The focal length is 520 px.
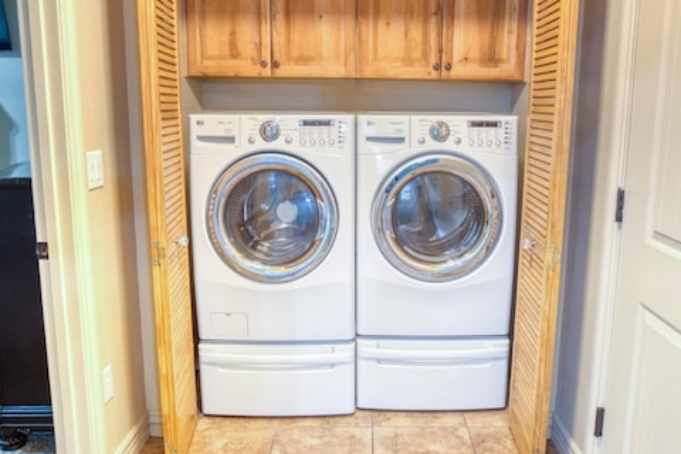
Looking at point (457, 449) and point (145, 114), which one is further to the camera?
point (457, 449)

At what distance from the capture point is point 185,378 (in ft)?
6.63

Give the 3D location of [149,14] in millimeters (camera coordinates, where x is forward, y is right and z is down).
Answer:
(1575, -575, -643)

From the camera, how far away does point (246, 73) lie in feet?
7.65

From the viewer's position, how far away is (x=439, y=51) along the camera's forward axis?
2.28m

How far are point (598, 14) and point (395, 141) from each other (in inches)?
32.4

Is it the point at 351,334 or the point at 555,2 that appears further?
the point at 351,334

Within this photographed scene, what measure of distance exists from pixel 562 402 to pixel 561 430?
0.35ft

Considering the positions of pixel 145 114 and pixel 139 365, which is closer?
pixel 145 114

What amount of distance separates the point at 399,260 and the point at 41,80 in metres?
1.36

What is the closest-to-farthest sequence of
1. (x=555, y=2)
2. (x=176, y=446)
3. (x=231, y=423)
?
(x=555, y=2) < (x=176, y=446) < (x=231, y=423)

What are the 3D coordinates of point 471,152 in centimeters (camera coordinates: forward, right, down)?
(199, 52, -29)

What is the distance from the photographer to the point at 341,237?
2098 millimetres

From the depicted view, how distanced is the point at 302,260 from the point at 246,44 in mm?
1006

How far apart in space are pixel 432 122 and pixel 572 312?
2.94ft

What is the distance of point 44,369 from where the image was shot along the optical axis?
203cm

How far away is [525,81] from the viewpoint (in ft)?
7.51

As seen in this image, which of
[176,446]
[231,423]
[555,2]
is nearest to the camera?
[555,2]

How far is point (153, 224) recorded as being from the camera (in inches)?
67.2

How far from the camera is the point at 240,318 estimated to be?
7.12 feet

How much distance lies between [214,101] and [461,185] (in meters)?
1.32

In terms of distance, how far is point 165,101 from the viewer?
68.8 inches

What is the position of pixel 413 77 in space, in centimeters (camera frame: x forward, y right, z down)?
(233, 34, -69)
